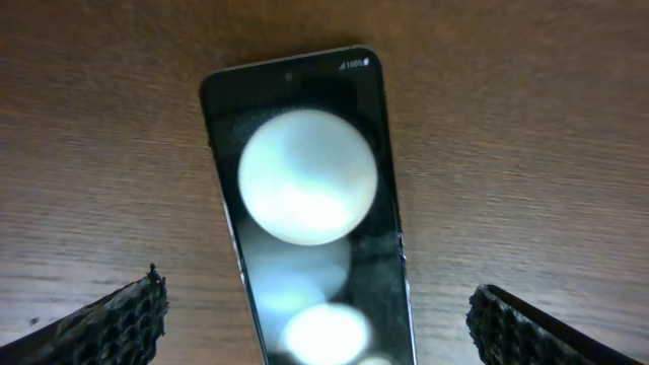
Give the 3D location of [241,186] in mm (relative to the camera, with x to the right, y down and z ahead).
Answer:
(-36, 1, 143)

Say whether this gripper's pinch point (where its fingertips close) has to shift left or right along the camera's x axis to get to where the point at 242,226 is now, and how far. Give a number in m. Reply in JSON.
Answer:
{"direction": "left", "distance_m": 0.036}

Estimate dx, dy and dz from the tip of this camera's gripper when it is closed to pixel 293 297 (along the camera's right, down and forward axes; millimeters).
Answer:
(-14, 20, 59)

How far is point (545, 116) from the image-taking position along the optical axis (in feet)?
0.479

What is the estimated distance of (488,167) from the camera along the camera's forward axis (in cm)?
14.9

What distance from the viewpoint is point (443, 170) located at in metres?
0.149

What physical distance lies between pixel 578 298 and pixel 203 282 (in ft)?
0.606

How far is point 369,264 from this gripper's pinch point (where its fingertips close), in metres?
0.060

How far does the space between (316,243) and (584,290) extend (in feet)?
0.447

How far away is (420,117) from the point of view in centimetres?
14.4

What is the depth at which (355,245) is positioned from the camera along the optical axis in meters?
0.149

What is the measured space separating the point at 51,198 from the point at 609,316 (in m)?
0.275

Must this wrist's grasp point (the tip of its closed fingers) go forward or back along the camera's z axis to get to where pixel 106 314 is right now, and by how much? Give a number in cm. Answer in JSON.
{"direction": "back", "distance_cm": 2.4}

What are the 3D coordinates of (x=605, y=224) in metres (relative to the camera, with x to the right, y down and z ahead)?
(0.135, 0.020, 0.156)

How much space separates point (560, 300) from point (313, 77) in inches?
6.34

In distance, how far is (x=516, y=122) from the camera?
0.146 m

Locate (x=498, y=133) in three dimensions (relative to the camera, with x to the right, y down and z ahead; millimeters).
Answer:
(77, -22, 147)

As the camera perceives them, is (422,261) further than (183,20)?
Yes

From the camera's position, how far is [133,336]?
8.0 cm

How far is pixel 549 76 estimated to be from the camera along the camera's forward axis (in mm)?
143

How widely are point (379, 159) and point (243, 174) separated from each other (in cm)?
5.9

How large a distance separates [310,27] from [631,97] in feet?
0.477

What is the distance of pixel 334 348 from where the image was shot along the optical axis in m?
0.161
